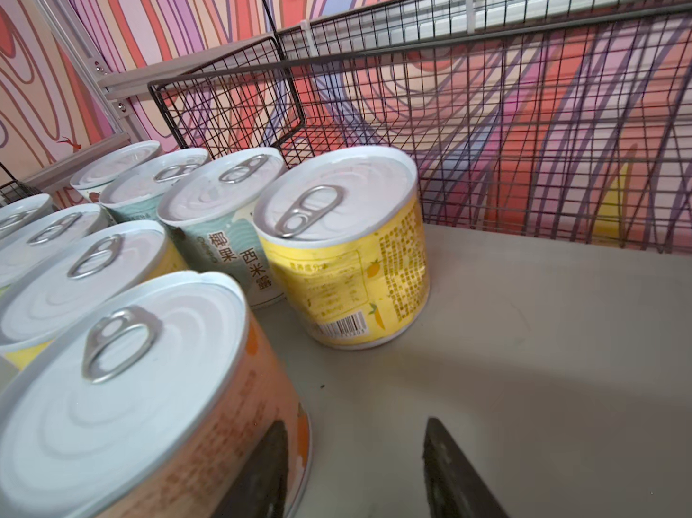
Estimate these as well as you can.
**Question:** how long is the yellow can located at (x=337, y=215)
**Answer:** 9.5 centimeters

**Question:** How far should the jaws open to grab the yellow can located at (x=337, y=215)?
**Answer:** 6.6 centimeters

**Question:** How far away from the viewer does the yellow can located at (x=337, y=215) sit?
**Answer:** 12.8 centimeters

